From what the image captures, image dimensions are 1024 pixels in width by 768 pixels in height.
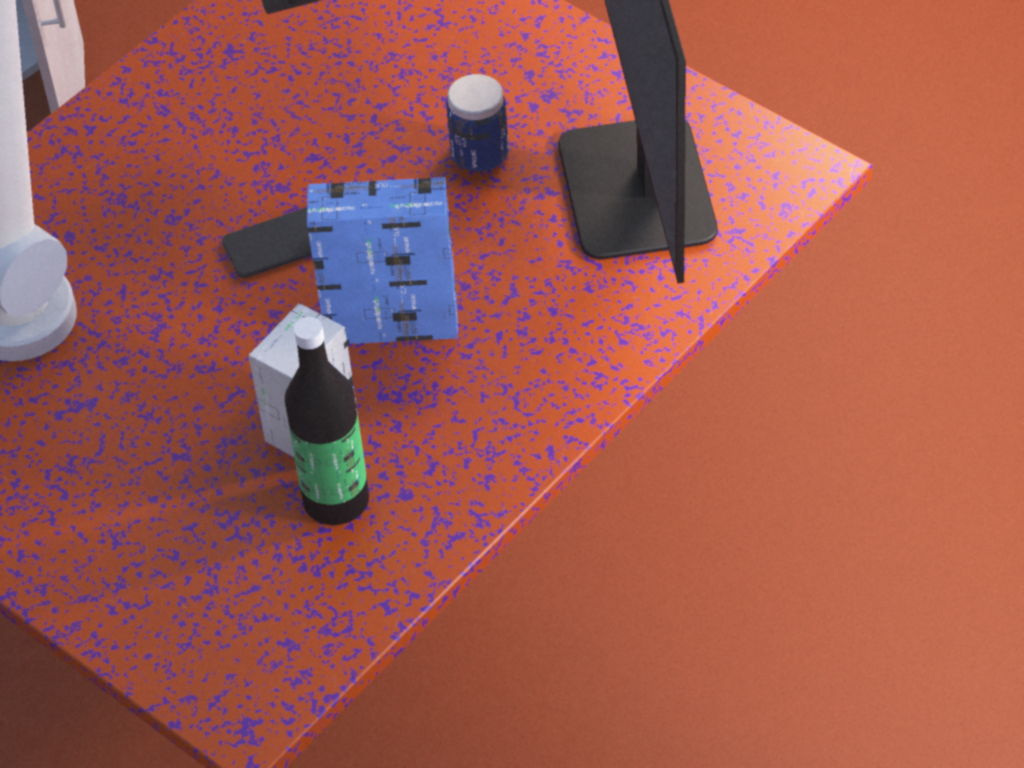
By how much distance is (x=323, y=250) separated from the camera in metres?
3.007

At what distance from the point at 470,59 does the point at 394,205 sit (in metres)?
0.513

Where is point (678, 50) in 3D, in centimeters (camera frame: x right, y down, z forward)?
(17.3, -34.6, 272.7)

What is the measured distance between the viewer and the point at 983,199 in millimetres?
4092

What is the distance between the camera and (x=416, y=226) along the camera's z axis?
117.32 inches

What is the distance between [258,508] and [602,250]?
543mm

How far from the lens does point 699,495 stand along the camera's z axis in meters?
3.759

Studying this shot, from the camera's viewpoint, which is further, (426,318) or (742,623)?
(742,623)

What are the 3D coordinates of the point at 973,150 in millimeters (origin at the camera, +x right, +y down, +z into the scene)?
(730, -369, 4159)

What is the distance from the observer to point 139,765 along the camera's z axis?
11.550 ft

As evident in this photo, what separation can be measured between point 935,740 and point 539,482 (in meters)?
0.809

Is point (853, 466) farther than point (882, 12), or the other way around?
point (882, 12)

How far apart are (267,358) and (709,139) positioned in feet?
2.343

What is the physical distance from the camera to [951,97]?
166.71 inches

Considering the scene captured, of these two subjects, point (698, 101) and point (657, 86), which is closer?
point (657, 86)

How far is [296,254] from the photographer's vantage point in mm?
3221

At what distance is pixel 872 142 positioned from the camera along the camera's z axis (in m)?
4.180
